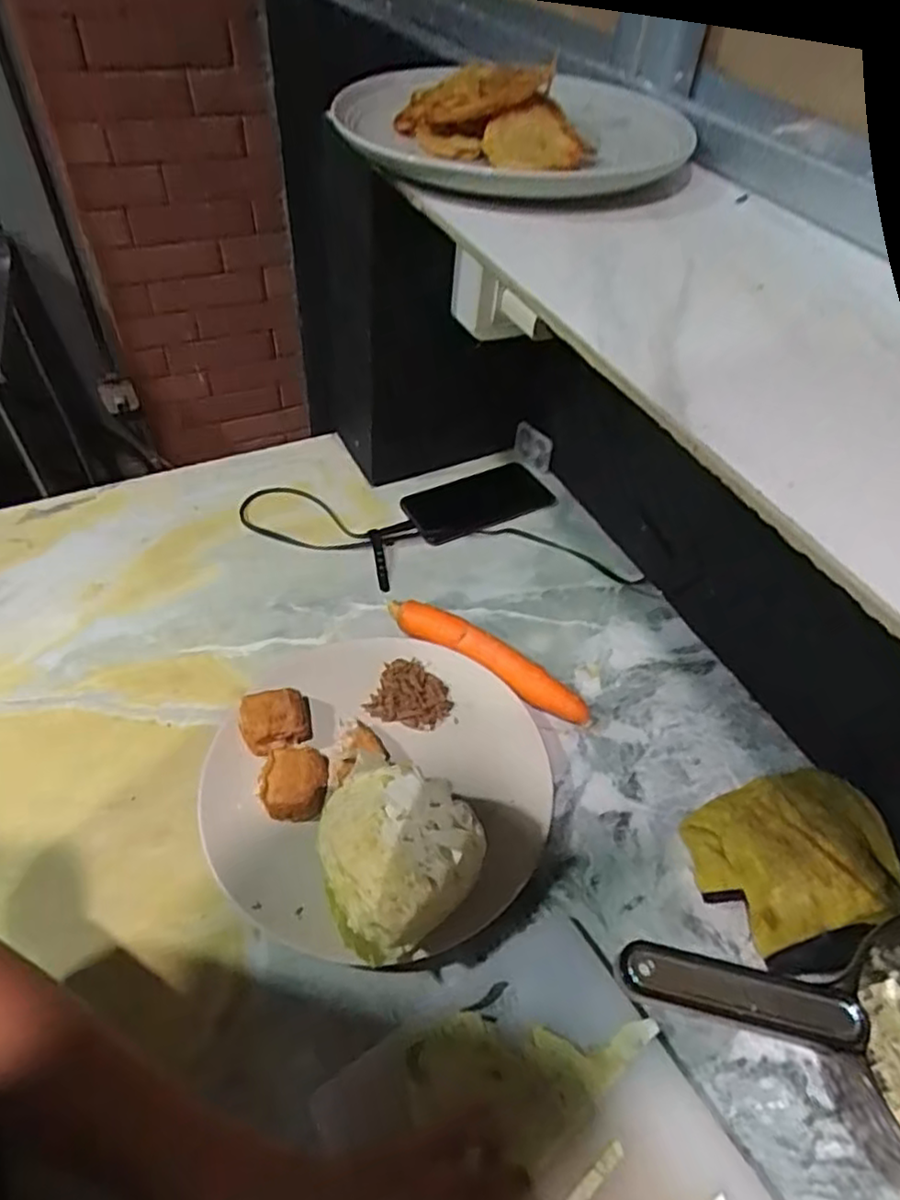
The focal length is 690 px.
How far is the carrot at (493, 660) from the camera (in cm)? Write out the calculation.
Edges: (391, 603), (589, 716)
Real span across the line of sight ~ 19.6 cm
Span in pixels = sqrt((589 - 391)**2 + (716 - 603)**2) = 228 px
Depth = focal length * real span / span in pixels = 690 * 19.6 / 228 = 59.3 cm
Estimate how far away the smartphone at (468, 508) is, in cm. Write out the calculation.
Edges: (411, 524), (541, 482)
Real span across the line of sight ~ 14.5 cm
Span in pixels = sqrt((541 - 411)**2 + (524 - 482)**2) = 137 px
Depth = focal length * real span / span in pixels = 690 * 14.5 / 137 = 73.0 cm
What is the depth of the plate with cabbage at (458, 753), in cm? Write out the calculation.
Edges: (198, 800), (555, 800)
Real span across the line of sight ~ 25.8 cm
Span in pixels = 555 - 198 = 357 px
Depth = focal length * real span / span in pixels = 690 * 25.8 / 357 = 49.9 cm
